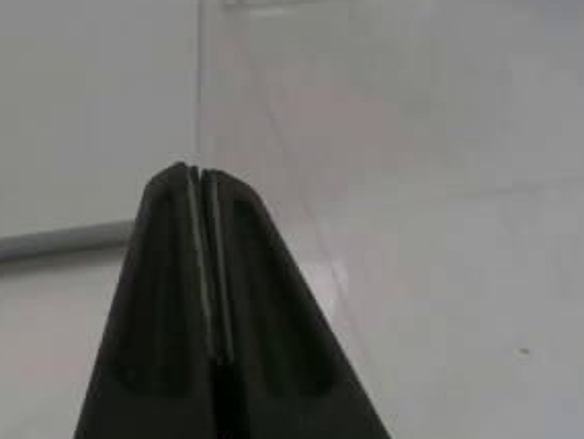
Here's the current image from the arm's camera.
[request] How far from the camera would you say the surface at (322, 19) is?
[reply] It's about 113.9 cm away.
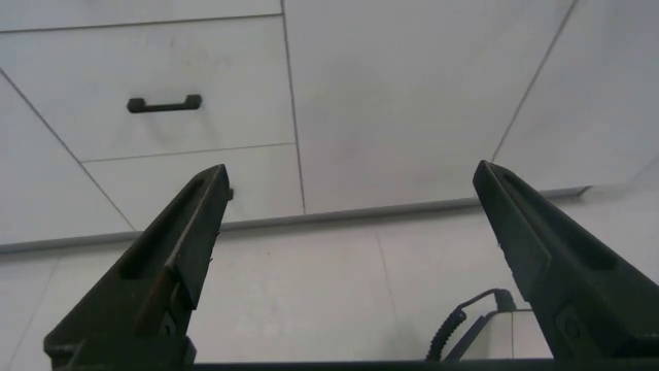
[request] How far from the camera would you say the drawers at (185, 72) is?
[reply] It's about 43.0 cm away.
